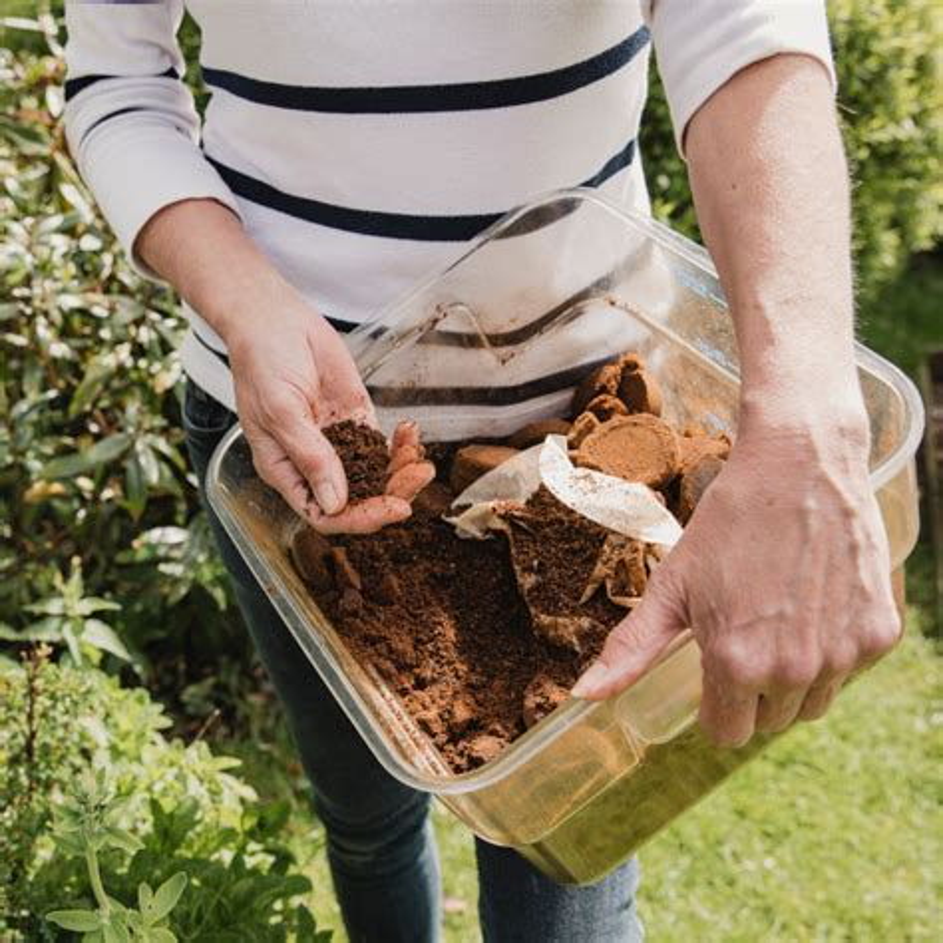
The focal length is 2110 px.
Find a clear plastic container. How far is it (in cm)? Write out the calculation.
Pixel: (496, 359)
Endpoints: (526, 854), (585, 191)
Apparent size = √((585 - 526)² + (854 - 191)²) = 666 px
Physical size ≈ 37.0 cm
Distance = focal length × physical size / apparent size = 2110 × 37.0 / 666 = 117.2 cm
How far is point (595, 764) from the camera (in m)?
0.997
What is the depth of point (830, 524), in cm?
91.3
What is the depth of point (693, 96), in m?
1.016
